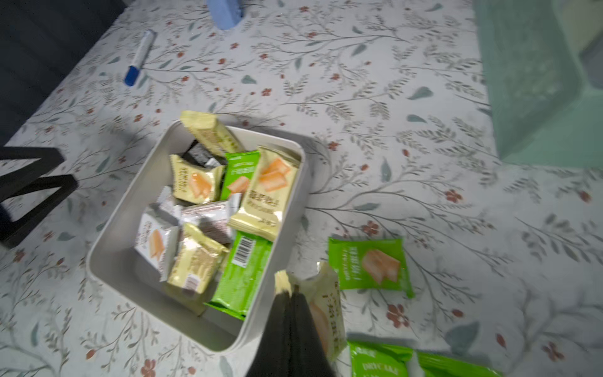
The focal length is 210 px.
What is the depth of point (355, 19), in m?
0.37
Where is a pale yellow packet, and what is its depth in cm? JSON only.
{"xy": [258, 217], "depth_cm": 20.0}
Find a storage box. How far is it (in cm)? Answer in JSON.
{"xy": [116, 264], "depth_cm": 23.5}
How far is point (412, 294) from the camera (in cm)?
19.7
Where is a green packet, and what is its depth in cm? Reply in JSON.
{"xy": [369, 263], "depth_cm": 20.3}
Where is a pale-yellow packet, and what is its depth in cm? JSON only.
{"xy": [212, 134], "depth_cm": 23.7}
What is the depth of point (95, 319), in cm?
24.7
